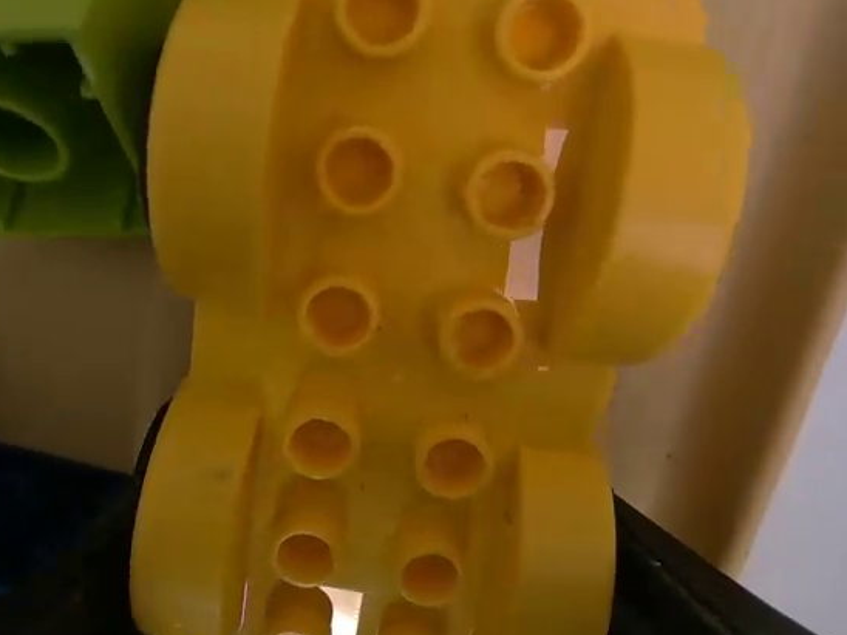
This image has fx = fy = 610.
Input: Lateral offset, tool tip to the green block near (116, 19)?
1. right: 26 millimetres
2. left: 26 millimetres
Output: 2
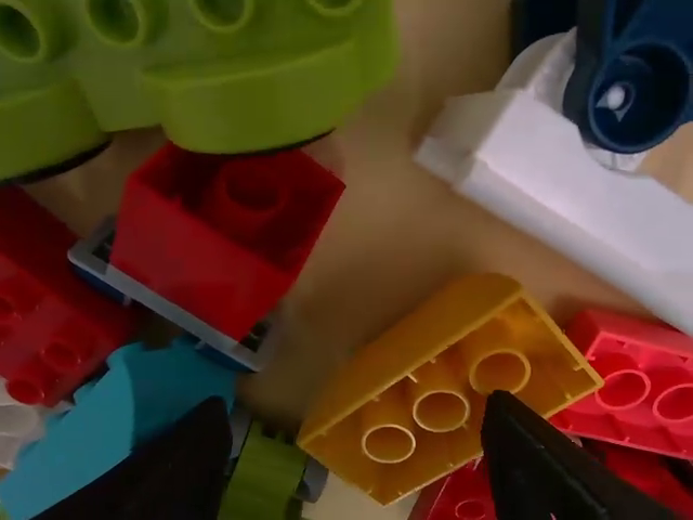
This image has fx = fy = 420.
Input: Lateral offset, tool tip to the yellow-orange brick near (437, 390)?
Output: right: 18 millimetres
